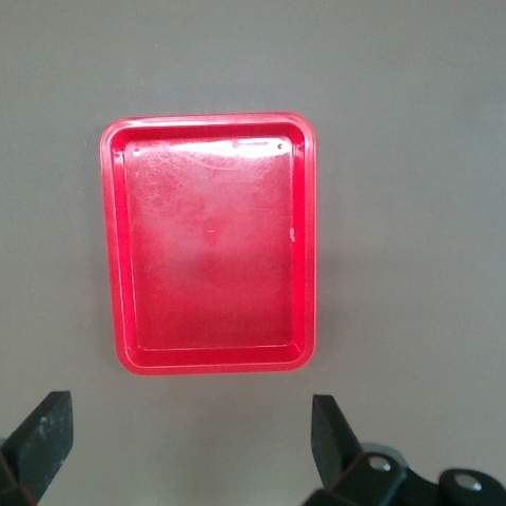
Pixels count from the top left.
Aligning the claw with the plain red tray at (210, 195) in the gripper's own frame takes 2 millimeters left and 93 millimeters up.
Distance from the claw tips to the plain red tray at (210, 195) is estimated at 397 millimeters.
